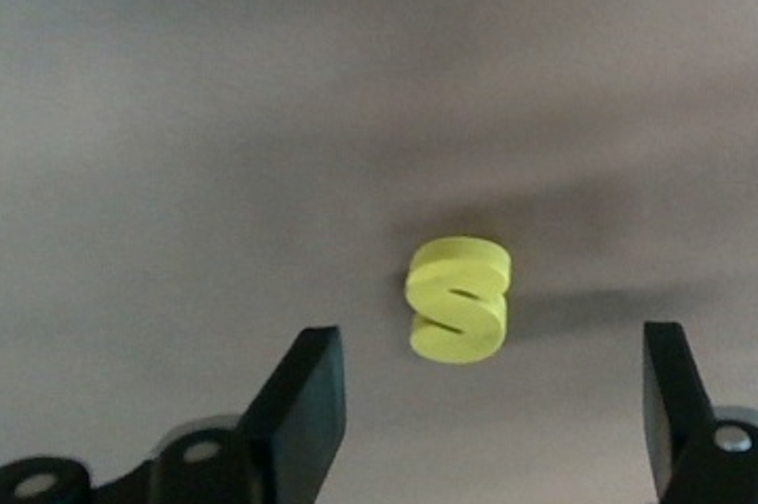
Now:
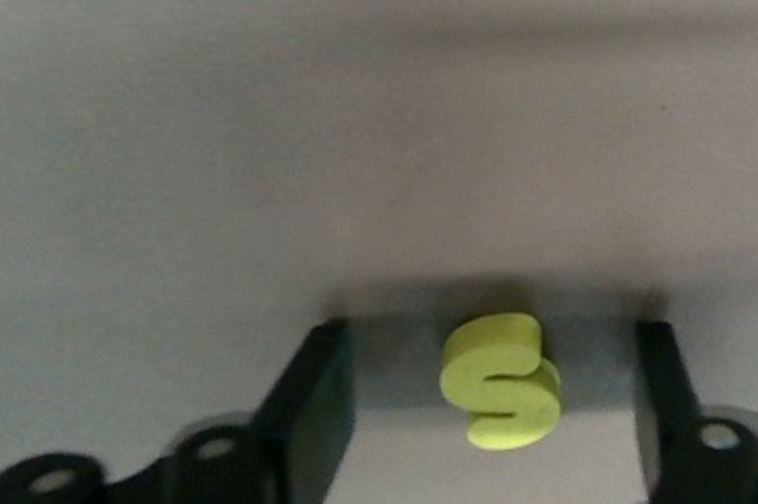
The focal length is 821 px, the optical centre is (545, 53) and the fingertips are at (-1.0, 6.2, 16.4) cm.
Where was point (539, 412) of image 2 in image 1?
[487, 334]
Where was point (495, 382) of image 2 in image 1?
[463, 299]
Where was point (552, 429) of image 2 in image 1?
[498, 348]
